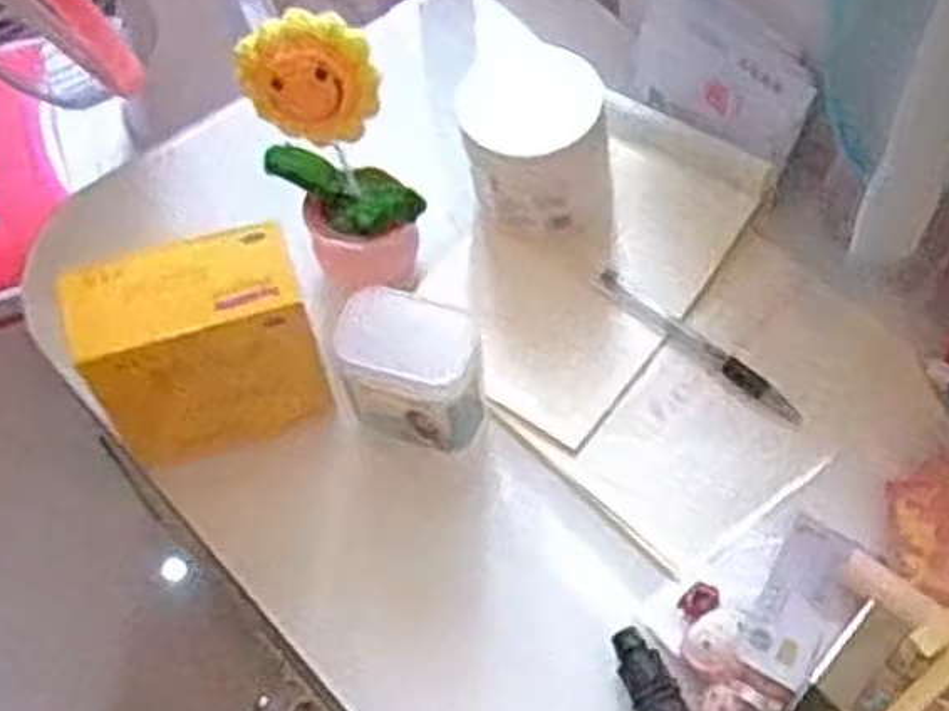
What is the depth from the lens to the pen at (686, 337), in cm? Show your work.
Edge pixels: (596, 278), (801, 419)
Physical size across the line of sight ≈ 13.1 cm
Size in pixels = √((801 - 596)² + (419 - 278)²) = 249 px
Focal length ≈ 1250 px
Distance = focal length × physical size / size in pixels = 1250 × 13.1 / 249 = 65.8 cm
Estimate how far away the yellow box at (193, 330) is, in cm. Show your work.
Edge pixels: (71, 364), (304, 298)
Physical size across the line of sight ≈ 11.5 cm
Size in pixels = √((304 - 71)² + (364 - 298)²) = 242 px
Distance = focal length × physical size / size in pixels = 1250 × 11.5 / 242 = 59.4 cm
